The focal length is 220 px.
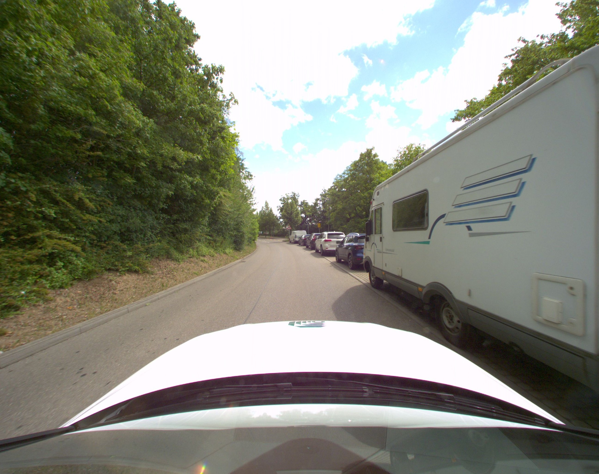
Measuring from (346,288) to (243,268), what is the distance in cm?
660

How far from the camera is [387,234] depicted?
16.3ft

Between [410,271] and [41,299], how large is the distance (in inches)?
259

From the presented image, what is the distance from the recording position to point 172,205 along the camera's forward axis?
912cm

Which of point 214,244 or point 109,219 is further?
point 214,244

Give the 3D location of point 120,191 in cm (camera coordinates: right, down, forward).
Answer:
(-505, -121, 617)

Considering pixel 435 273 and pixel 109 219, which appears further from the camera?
pixel 109 219

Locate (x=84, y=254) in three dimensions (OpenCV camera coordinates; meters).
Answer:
(-4.99, 0.42, 5.11)

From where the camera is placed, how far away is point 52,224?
14.4ft

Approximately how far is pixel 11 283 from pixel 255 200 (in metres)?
15.0

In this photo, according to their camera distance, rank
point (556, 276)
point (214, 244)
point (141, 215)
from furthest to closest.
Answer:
point (214, 244) → point (141, 215) → point (556, 276)

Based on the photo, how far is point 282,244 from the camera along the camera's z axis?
3472cm

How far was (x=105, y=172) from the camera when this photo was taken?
5600 millimetres

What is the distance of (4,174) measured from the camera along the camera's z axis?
4060 mm

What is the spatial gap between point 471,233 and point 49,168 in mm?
7676

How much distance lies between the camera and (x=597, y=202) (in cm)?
146

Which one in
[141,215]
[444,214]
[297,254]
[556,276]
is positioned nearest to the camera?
[556,276]

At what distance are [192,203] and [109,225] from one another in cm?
422

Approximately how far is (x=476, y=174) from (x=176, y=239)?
425 inches

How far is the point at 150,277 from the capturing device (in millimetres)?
6647

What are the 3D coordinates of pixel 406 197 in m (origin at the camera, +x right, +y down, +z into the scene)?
(1.88, -0.68, 4.10)

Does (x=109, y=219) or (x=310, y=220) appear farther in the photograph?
(x=310, y=220)

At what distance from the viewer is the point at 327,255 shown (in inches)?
633
